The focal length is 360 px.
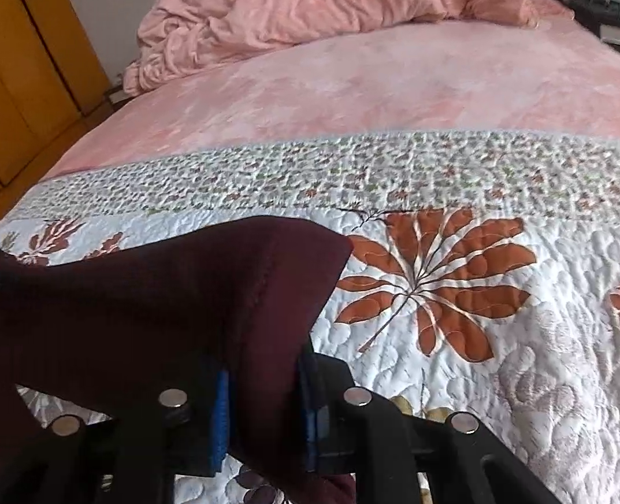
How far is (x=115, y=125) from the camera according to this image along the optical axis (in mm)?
949

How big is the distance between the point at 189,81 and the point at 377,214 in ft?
3.26

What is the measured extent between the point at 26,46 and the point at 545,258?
2561 mm

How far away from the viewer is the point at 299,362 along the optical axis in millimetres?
103

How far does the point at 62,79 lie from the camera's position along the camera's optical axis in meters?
1.69

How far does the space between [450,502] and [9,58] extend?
2477mm

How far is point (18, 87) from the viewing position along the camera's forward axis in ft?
4.58

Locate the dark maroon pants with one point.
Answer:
(125, 308)

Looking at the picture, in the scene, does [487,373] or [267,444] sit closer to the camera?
[267,444]

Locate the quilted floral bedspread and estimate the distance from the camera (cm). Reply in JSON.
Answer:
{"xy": [524, 366], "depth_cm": 18.9}

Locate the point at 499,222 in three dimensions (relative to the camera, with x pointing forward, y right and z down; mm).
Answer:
(276, 166, -23)

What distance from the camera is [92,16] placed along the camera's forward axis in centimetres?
167.3

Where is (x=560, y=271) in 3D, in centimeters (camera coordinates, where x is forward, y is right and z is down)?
(22.0, 19.3, 1.7)

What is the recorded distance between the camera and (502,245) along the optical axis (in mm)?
258

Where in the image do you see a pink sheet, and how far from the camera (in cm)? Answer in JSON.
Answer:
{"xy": [379, 88], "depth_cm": 56.0}

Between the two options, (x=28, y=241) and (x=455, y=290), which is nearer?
(x=455, y=290)

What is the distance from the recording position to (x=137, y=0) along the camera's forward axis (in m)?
1.58

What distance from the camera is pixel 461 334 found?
0.23m

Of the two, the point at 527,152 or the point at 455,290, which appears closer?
the point at 455,290

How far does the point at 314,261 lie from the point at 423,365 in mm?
137
